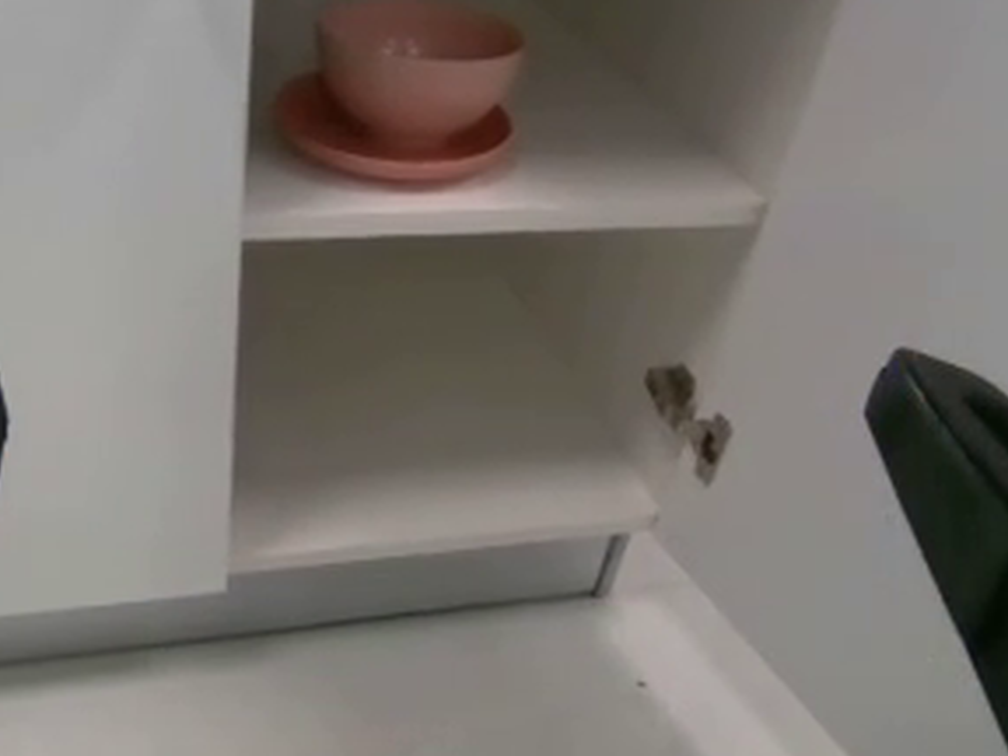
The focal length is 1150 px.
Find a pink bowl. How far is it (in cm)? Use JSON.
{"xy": [442, 64], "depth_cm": 70.4}
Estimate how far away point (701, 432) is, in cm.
85.8
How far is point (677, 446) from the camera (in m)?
0.897
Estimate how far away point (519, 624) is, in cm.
96.9
